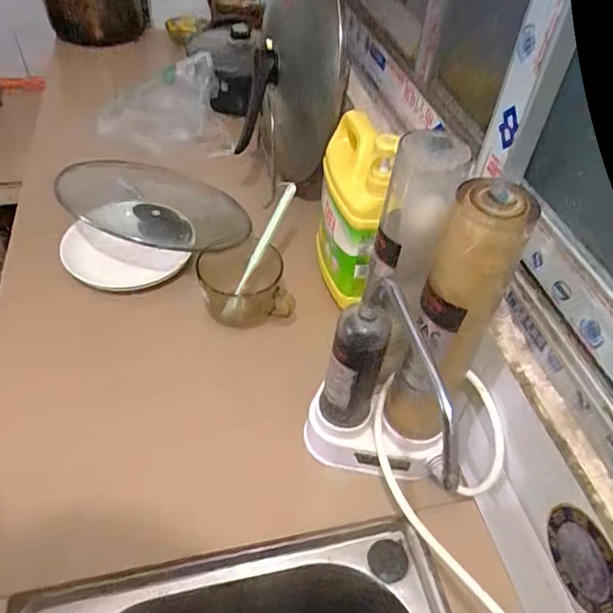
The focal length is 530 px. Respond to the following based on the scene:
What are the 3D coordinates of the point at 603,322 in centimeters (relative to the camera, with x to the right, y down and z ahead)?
(22.9, 1.2, 41.0)

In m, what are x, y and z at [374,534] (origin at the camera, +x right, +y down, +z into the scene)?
(0.068, 0.229, 0.534)

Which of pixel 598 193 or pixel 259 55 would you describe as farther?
pixel 259 55

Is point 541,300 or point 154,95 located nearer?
point 541,300

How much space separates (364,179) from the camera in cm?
58.5

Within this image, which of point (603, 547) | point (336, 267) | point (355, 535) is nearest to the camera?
point (603, 547)

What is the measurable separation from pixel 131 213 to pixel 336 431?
454 mm

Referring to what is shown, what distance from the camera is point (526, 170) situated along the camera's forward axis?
460mm

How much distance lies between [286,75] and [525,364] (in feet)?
1.80

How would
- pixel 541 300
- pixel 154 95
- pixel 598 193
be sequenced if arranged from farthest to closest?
pixel 154 95, pixel 541 300, pixel 598 193

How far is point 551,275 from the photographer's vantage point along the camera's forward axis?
0.46 m

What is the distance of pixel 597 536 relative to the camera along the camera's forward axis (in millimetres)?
373

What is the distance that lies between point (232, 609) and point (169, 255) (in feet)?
1.46

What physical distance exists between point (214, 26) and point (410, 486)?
90.9 centimetres

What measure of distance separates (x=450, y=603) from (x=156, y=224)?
0.59 metres

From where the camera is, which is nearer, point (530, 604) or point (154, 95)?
point (530, 604)

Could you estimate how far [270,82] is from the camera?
75.7 cm

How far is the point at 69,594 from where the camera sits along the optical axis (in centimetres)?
47.6

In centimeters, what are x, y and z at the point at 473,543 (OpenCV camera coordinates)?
(16.7, 23.7, 53.2)

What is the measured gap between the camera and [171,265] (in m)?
0.74

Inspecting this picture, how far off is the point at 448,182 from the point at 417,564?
14.14 inches

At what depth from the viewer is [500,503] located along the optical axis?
20.19 inches

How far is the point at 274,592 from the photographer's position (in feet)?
1.97
